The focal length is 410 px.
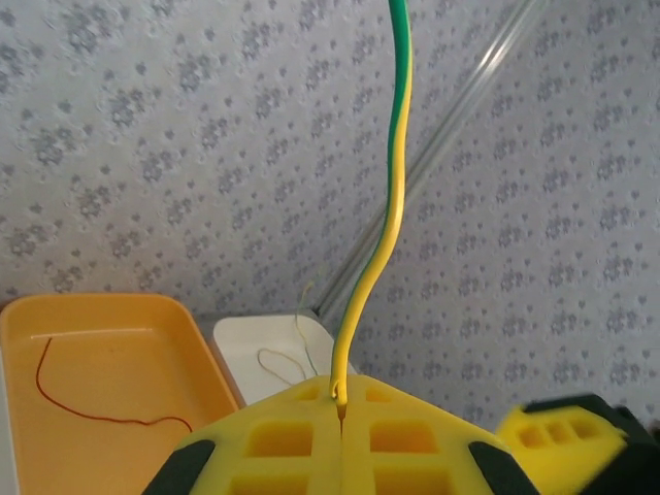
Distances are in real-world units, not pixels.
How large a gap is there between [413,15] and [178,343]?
0.641 meters

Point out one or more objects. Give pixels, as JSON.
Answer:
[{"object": "dark red cable", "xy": [98, 418]}]

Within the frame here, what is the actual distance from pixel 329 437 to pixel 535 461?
0.141 meters

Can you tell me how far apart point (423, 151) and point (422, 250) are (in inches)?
8.55

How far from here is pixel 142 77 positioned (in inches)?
17.50

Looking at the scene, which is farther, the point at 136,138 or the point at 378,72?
the point at 378,72

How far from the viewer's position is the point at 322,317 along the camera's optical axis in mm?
1050

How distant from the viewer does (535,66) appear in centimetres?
76.5

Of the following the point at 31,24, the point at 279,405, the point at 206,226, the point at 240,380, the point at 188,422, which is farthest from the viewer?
the point at 240,380

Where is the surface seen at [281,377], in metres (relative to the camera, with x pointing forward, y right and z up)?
(0.751, -0.100, -0.241)

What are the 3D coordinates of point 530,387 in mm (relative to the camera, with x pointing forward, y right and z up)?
(755, 368, -262)

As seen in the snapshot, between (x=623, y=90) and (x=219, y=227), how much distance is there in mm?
719

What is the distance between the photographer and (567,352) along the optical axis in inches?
28.31

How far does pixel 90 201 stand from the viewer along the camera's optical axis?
49.9 cm

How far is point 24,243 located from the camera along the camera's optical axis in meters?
0.481

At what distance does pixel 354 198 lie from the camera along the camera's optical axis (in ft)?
2.796

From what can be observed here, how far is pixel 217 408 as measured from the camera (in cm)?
58.4

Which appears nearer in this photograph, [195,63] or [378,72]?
[195,63]
